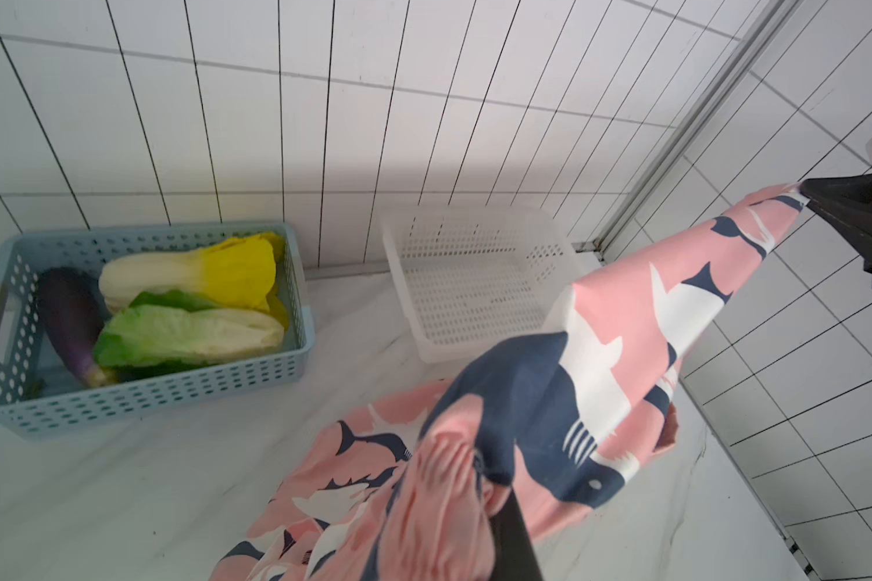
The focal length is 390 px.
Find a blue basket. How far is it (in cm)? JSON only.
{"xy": [34, 409], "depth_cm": 36.2}
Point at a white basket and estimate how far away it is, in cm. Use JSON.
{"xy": [483, 266], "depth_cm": 78.6}
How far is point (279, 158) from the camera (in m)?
0.497
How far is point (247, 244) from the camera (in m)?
0.505
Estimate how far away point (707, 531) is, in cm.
61.0
